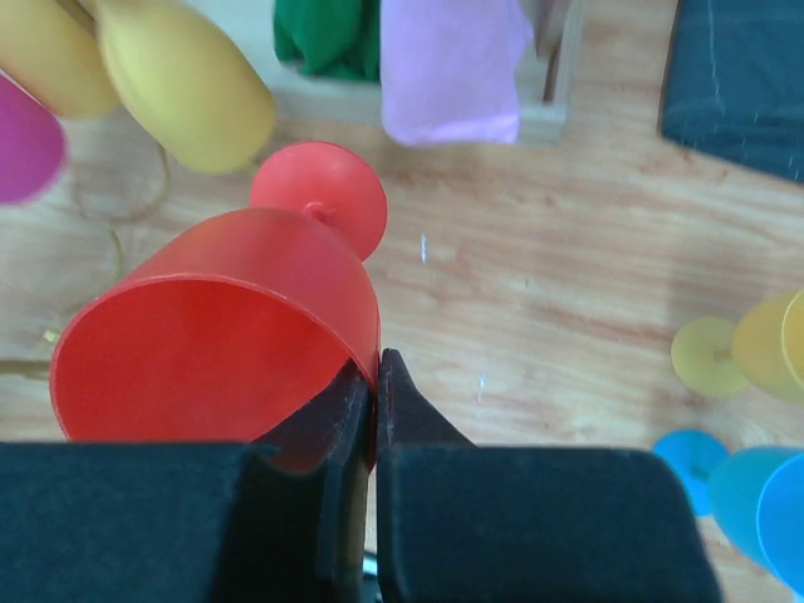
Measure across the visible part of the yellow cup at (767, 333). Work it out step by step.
Physical span ~ 6.2 cm
Opposite edges: (767, 300), (767, 392)
Span in pixels = 392 - 300 = 92 px
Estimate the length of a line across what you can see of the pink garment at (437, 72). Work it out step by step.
Physical span ~ 8.2 cm
Opposite edges: (381, 72), (514, 72)
Span in pixels = 514 - 381 = 133 px
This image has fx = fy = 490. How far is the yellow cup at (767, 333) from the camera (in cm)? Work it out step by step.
Distance from the camera = focal length * physical span / span in pixels = 490 * 6.2 / 92 = 33.0 cm
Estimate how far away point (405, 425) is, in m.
0.088
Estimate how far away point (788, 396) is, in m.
0.311
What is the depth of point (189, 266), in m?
0.106
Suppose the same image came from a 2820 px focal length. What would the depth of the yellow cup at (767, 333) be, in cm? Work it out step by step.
Distance from the camera = focal length * physical span / span in pixels = 2820 * 6.2 / 92 = 190.0 cm
